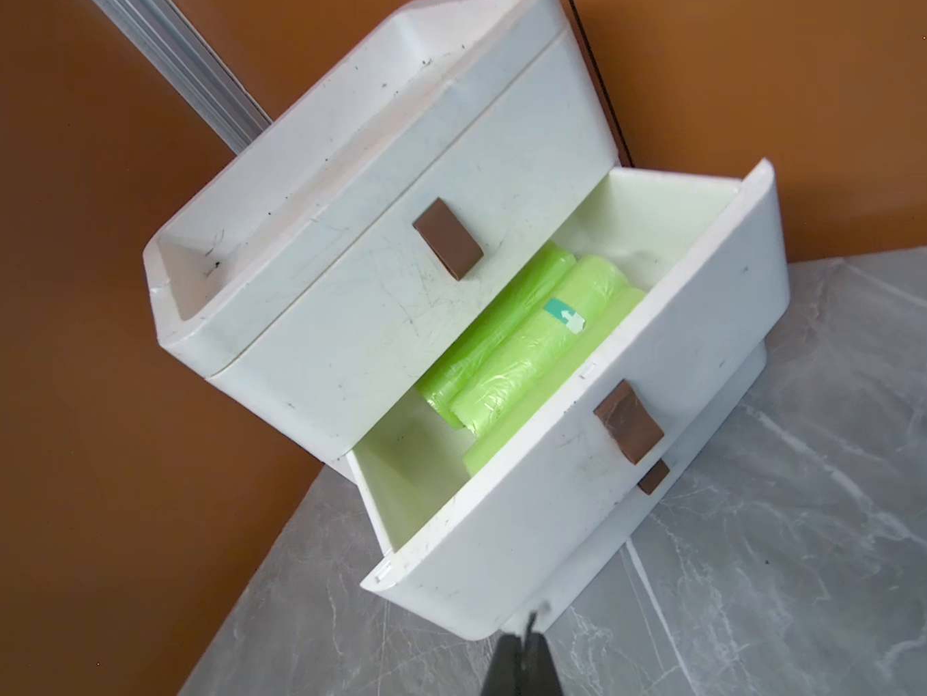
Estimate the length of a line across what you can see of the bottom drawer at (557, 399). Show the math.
Actual size ≈ 26.1 cm
Edges: (377, 593), (772, 169)
Size in pixels = √((772 − 377)² + (593 − 169)²) = 579 px
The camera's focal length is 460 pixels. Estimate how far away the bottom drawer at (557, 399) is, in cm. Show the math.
Distance from the camera = focal length × actual size / size in pixels = 460 × 26.1 / 579 = 20.7 cm
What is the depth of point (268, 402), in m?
0.24
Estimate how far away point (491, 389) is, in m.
0.28
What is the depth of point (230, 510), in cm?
55.9
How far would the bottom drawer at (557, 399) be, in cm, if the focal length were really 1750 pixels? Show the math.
Distance from the camera = focal length × actual size / size in pixels = 1750 × 26.1 / 579 = 78.9 cm
